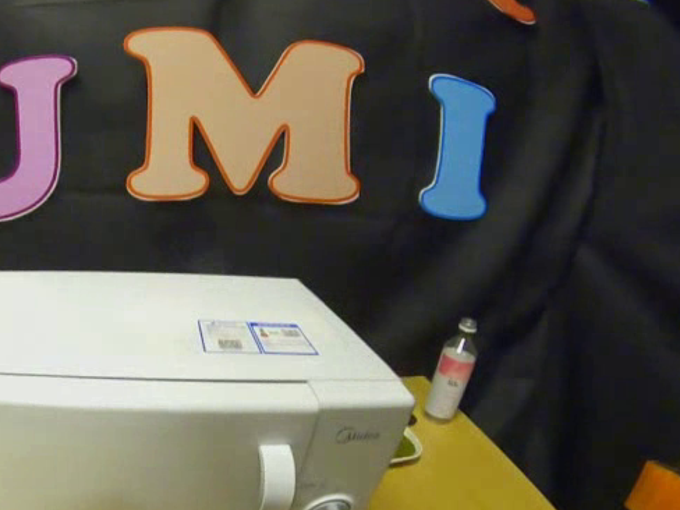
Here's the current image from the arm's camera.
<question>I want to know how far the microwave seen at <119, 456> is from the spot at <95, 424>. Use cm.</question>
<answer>2.9 centimetres</answer>
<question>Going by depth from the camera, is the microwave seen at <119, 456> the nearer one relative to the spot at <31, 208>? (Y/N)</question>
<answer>Y</answer>
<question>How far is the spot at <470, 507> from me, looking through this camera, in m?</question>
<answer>0.466 metres</answer>
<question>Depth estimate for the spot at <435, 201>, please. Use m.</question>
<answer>0.717 metres</answer>
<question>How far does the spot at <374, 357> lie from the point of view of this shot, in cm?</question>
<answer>31.6 centimetres</answer>
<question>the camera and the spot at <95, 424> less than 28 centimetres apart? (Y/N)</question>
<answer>Y</answer>
